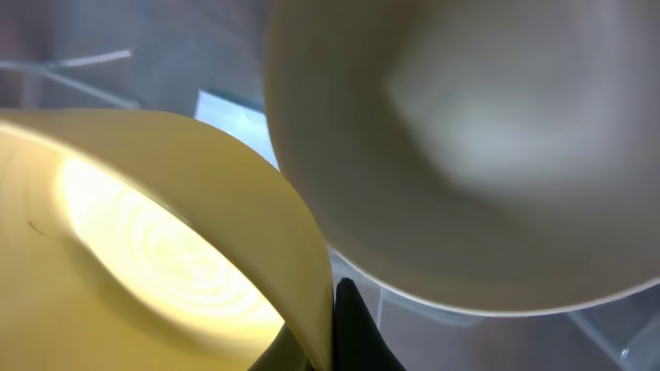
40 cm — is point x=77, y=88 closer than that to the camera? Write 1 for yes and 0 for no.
1
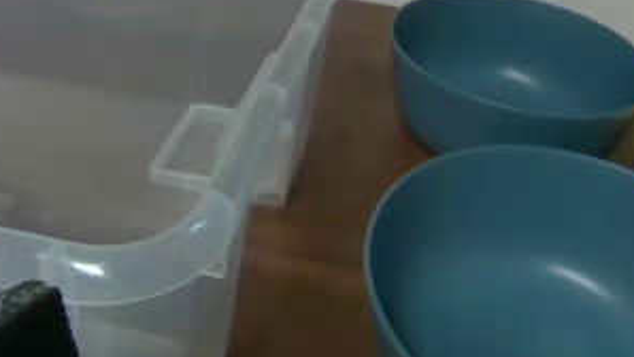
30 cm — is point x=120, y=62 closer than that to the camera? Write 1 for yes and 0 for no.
0
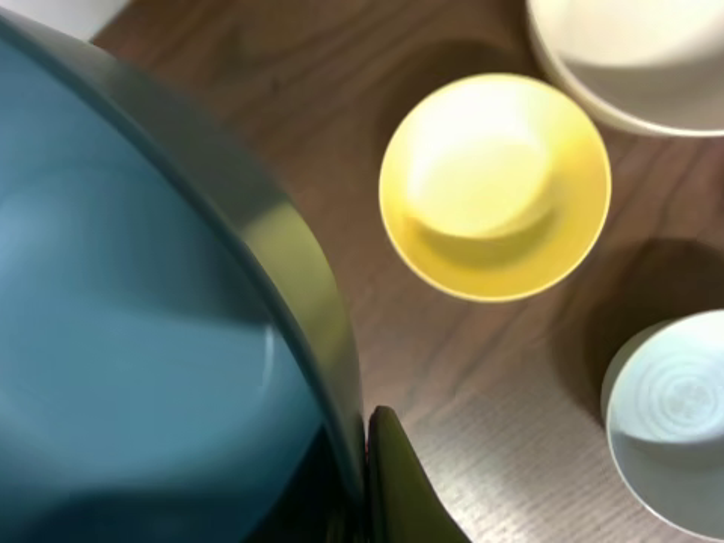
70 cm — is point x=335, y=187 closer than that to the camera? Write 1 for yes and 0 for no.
1
